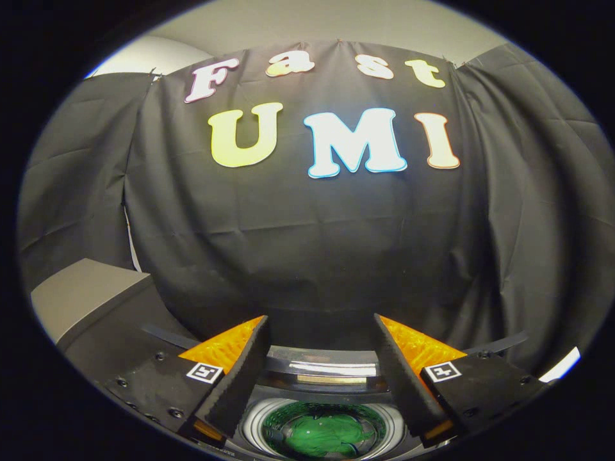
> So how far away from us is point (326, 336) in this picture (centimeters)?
78.1 cm
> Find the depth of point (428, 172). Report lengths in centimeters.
67.0 cm
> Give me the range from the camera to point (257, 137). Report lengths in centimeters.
72.5 cm
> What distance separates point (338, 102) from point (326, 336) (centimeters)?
109.3 cm
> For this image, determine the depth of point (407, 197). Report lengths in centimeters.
68.9 cm
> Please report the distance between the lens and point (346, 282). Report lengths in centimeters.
74.4 cm
